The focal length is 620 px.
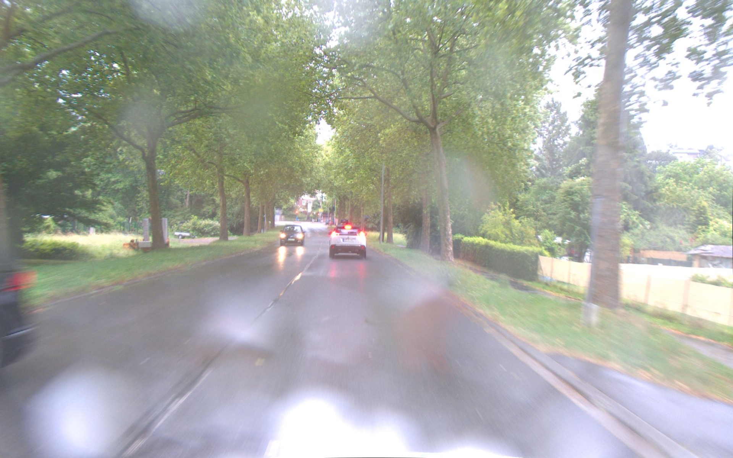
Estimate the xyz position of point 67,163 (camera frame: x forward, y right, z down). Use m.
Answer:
(34.23, -16.91, -3.28)

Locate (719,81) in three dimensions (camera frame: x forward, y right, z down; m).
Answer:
(14.22, 8.00, -3.17)

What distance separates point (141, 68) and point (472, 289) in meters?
9.93

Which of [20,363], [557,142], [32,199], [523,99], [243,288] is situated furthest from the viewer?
[557,142]

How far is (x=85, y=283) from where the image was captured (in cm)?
1283

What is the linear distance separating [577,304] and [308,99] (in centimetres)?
1816

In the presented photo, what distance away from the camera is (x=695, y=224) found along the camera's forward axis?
63553 millimetres

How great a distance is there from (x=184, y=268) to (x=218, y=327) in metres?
11.3

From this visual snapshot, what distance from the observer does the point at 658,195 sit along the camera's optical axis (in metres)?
61.1

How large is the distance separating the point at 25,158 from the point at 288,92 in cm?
1447

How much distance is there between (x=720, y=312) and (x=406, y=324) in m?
13.0

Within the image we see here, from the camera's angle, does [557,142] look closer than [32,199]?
No

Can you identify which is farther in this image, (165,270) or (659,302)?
(659,302)

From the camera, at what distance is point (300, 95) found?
27735 mm

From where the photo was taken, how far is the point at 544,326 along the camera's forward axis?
8765 millimetres

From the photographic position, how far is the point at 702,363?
7.96 meters

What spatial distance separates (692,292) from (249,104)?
70.8 ft

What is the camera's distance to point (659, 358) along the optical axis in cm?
742

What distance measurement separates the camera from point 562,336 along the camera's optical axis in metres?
8.23

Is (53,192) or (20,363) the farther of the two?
(53,192)

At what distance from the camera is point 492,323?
32.0ft

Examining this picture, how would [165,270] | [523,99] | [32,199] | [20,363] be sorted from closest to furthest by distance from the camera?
[20,363] < [165,270] < [523,99] < [32,199]

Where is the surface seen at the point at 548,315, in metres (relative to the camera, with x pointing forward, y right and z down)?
(9.55, 2.72, 1.32)
